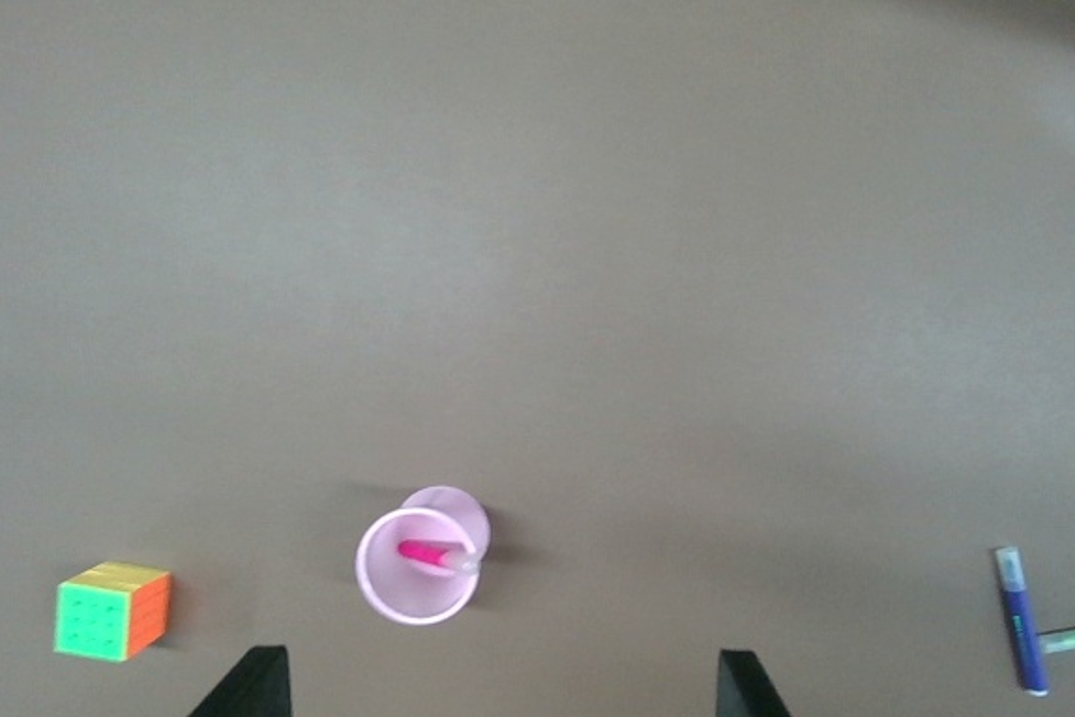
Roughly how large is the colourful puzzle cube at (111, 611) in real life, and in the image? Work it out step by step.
Real span ≈ 8.6 cm
Edge pixels: (106, 661), (117, 563)
Span in the image = √((117 − 106)² + (661 − 563)²) = 99 px
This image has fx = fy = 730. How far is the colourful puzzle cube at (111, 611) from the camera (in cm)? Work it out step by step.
Distance = focal length × real span ÷ span in the image = 730 × 8.6 ÷ 99 = 63.4 cm
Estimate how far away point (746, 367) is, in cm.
60.7
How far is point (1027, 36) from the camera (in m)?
0.568
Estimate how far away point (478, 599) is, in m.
0.638
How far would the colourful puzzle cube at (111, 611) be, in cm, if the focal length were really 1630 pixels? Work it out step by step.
Distance = focal length × real span ÷ span in the image = 1630 × 8.6 ÷ 99 = 141.6 cm
